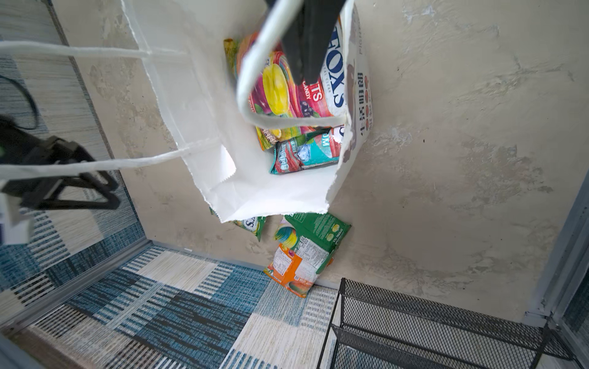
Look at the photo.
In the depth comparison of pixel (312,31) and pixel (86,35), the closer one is pixel (312,31).
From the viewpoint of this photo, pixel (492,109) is 305 millimetres away.
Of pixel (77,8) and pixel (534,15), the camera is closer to pixel (534,15).
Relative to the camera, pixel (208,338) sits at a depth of 488 millimetres.
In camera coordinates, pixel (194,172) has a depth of 228 millimetres.
